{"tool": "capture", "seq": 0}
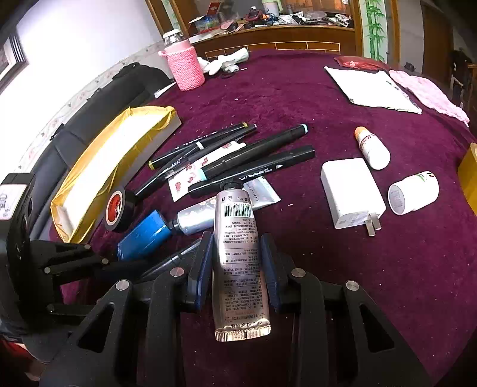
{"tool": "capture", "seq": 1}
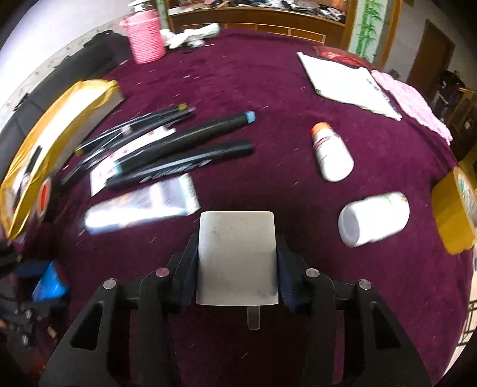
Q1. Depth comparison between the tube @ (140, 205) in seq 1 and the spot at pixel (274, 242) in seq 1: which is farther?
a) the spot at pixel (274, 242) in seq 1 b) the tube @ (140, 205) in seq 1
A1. b

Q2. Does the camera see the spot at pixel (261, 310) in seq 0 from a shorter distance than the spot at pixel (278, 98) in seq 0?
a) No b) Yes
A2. b

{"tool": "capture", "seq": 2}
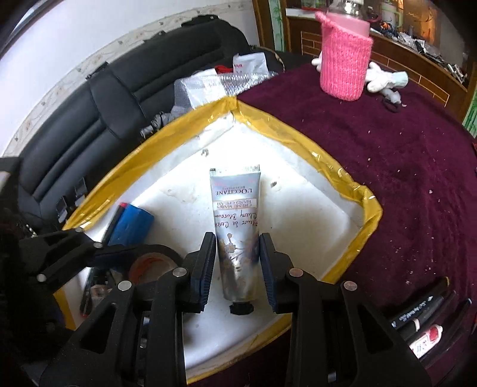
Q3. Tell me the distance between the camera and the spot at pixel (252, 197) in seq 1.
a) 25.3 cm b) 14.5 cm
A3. b

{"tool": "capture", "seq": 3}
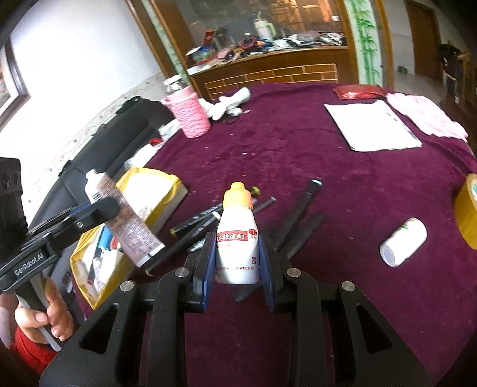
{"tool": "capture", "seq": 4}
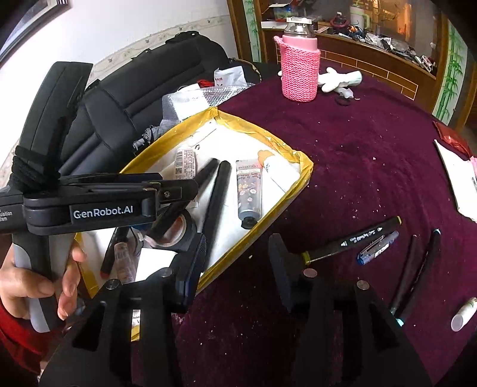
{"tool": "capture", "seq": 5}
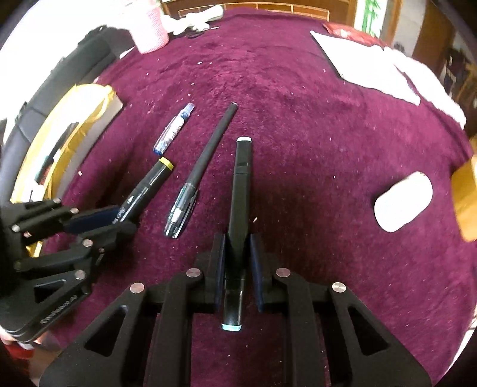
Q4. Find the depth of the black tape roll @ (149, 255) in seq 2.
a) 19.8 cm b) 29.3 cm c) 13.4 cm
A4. c

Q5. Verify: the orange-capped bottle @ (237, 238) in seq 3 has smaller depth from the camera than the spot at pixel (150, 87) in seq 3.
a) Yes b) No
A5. a

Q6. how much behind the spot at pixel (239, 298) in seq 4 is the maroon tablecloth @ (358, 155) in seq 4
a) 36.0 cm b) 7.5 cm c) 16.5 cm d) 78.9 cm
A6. b

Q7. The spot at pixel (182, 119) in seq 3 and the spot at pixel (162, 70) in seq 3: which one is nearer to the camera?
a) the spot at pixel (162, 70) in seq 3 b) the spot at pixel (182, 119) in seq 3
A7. b

